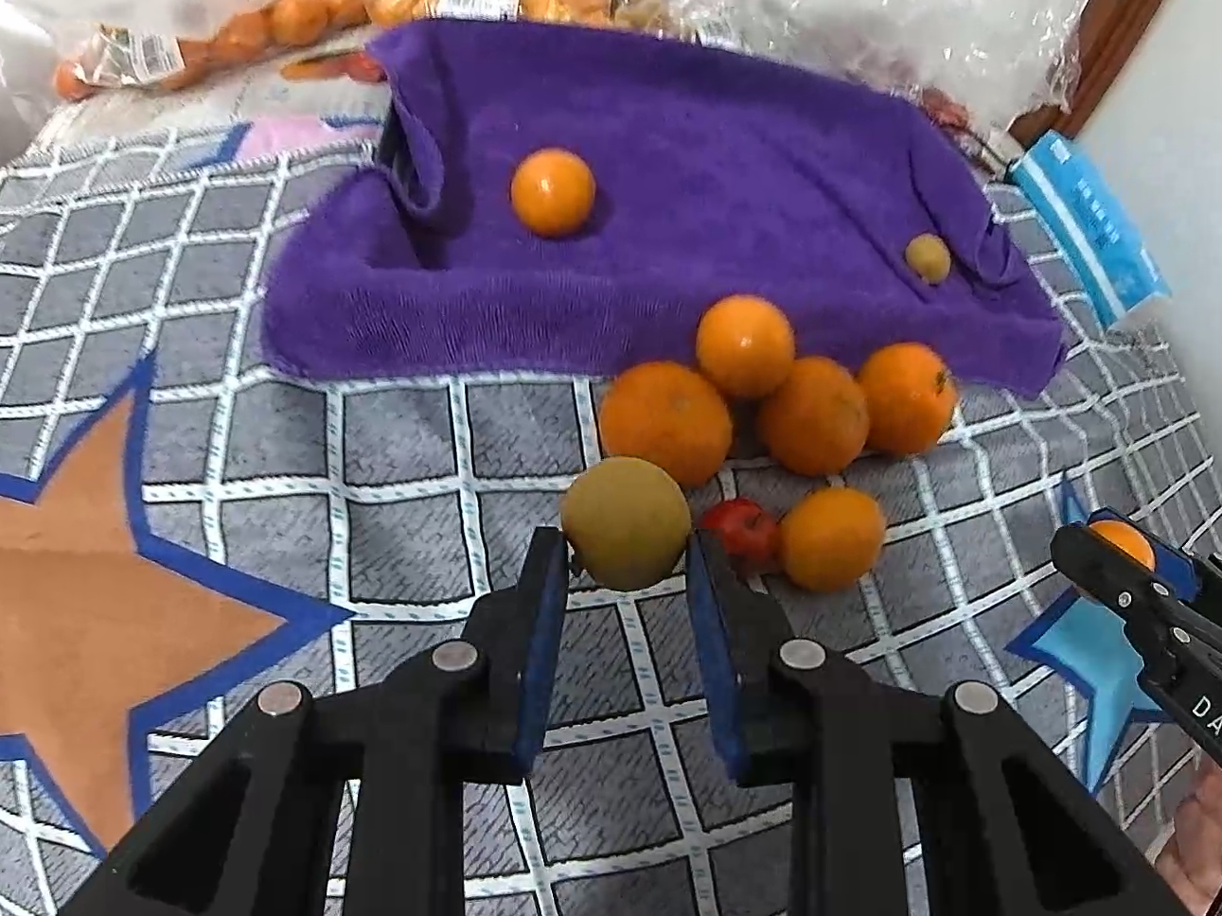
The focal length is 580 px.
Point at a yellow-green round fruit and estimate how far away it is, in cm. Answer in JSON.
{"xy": [626, 534], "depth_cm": 11.4}
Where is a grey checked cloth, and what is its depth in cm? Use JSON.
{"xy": [162, 272], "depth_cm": 17.9}
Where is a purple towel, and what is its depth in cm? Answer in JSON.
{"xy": [682, 196], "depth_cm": 26.2}
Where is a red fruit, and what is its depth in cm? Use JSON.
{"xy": [741, 529], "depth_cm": 16.6}
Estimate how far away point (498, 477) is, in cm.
17.4
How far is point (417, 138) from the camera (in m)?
0.211
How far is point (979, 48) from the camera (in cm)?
38.7
